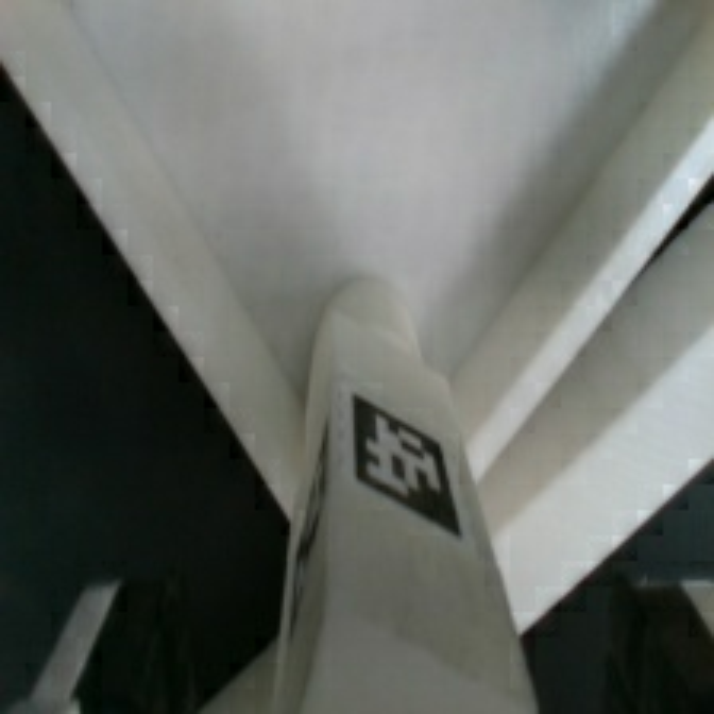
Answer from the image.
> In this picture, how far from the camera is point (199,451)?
The camera is 162 millimeters from point (199,451).
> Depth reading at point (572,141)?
Somewhere near 144 millimeters.
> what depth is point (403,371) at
117 millimeters from the camera.
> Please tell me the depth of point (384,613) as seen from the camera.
Close to 65 millimeters.
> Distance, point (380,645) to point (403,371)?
About 58 millimeters.
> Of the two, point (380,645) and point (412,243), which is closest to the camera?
It's point (380,645).
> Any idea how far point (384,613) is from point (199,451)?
Approximately 111 millimeters.
